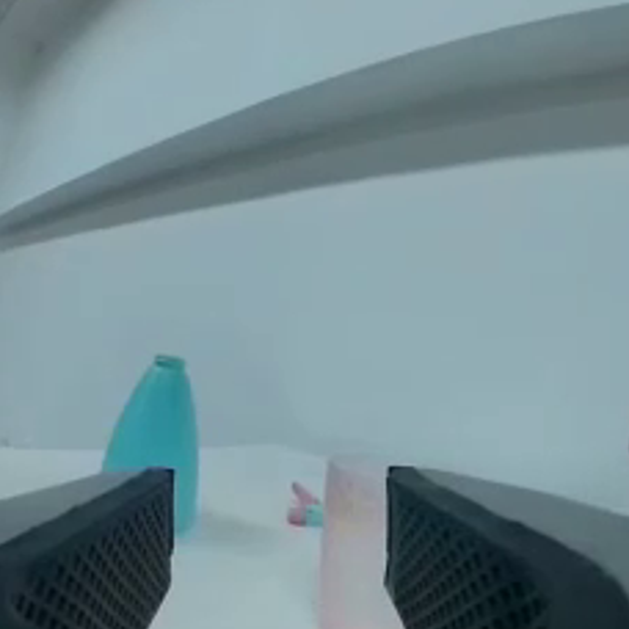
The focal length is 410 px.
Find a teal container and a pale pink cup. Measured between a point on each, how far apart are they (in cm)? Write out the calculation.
Teal container: at (158, 428), depth: about 30.7 cm
Pale pink cup: at (362, 624), depth: about 16.7 cm
Difference in the image plane: about 14.3 cm
Depth difference = 30.7 - 16.7 = 14.0 cm
Total distance = sqrt(difference in the image plane^2 + depth difference^2) = sqrt(14.3^2 + 14.0^2) = 20.0 cm
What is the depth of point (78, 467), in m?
0.41
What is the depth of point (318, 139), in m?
1.01
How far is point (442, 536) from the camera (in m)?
0.08
